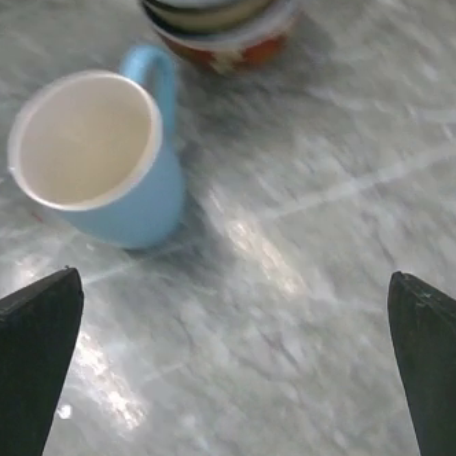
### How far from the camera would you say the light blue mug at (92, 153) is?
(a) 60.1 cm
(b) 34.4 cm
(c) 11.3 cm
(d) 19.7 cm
(b) 34.4 cm

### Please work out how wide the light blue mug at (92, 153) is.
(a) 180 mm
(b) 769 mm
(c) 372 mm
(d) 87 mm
(d) 87 mm

